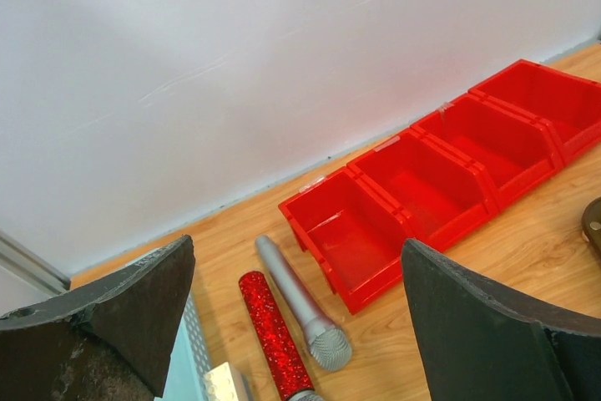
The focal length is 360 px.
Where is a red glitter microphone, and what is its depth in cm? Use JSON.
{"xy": [293, 382], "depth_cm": 39.3}
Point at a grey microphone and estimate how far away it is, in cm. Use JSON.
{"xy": [330, 347], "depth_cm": 40.8}
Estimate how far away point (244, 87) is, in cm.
56.6
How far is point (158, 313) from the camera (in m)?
0.11
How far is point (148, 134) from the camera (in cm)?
56.4
